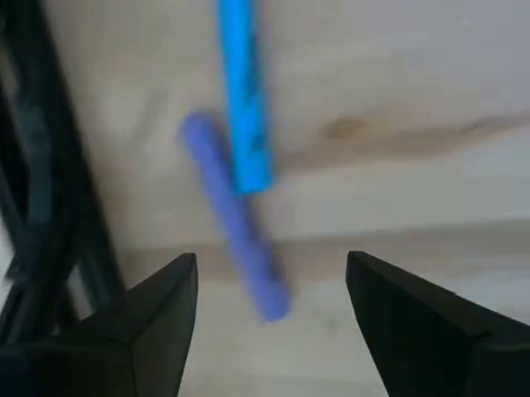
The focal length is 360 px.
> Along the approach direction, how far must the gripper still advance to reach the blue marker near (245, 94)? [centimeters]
8 centimeters.
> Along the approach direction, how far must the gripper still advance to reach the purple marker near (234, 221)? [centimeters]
8 centimeters.
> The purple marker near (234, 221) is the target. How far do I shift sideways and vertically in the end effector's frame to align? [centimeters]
The gripper should go 1 centimeter left and 2 centimeters down.
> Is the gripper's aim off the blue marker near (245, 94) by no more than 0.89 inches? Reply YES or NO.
NO.
